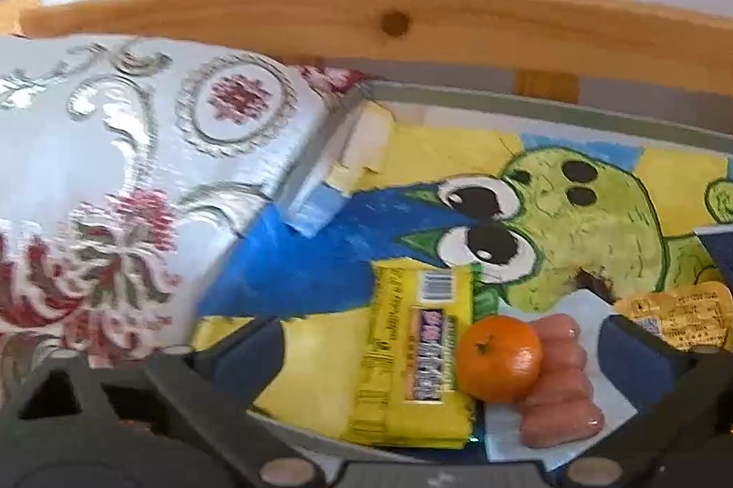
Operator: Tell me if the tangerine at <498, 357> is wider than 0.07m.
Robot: Nope
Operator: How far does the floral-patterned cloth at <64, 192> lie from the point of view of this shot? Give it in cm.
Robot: 21.7cm
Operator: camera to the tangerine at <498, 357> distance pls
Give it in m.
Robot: 0.201m
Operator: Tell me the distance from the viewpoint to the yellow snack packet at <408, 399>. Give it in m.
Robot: 0.207m
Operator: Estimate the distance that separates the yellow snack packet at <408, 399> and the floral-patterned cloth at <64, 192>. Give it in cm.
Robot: 20.1cm
